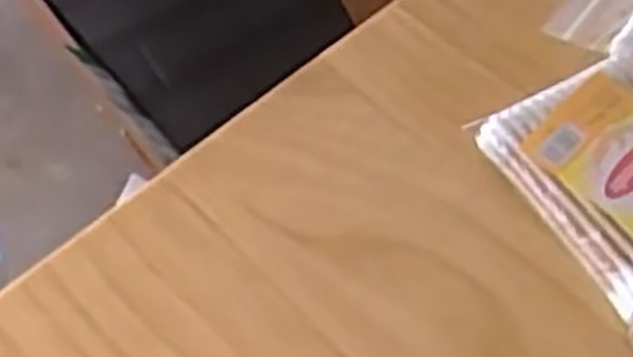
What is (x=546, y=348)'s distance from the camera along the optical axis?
11.56 inches

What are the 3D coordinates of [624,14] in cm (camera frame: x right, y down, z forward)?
(9.8, -5.2, 34.4)

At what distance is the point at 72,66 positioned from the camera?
0.98 metres

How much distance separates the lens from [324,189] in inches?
12.66

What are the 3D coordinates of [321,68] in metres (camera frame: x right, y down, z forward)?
(0.002, -0.035, 0.346)

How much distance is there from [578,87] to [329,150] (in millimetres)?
77

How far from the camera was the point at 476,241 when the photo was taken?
0.31m

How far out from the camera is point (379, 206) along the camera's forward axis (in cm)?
31.8

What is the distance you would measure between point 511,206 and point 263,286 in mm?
76

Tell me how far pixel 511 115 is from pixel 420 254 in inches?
1.92

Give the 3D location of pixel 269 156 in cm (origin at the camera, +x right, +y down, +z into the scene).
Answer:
(-1.4, -0.7, 32.8)

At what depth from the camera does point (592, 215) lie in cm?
29.8

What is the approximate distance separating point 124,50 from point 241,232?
0.64m

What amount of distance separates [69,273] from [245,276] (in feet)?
0.16

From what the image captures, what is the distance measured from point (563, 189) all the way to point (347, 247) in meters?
0.06

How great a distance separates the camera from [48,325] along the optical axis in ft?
0.98

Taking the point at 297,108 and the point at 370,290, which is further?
the point at 297,108

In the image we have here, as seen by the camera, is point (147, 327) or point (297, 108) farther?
point (297, 108)

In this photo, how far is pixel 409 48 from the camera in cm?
34.9

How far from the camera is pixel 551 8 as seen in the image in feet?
1.16
